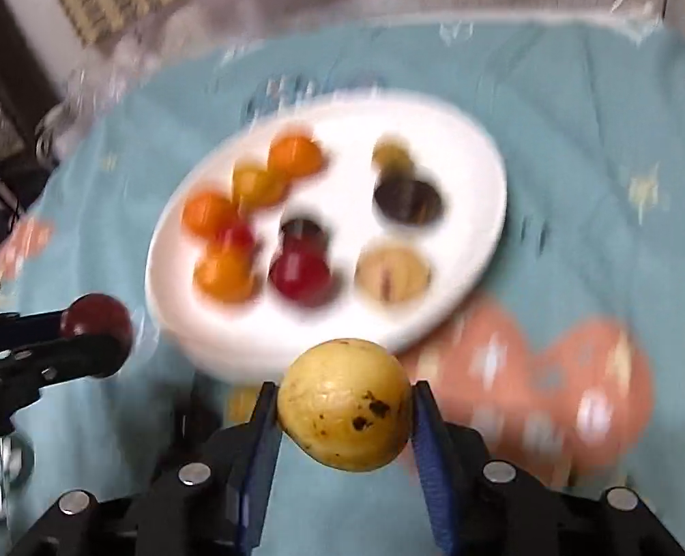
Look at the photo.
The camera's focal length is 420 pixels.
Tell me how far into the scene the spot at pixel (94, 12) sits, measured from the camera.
about 94.6 centimeters
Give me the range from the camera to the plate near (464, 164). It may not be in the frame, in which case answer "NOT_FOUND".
about 27.2 centimeters
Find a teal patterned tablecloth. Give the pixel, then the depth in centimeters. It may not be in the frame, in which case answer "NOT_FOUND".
(662, 266), 19.1 centimeters
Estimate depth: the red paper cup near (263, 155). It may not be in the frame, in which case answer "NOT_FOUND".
NOT_FOUND
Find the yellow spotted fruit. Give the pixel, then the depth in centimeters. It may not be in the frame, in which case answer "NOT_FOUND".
(344, 413), 10.5 centimeters
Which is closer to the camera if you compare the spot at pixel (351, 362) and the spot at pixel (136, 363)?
the spot at pixel (351, 362)
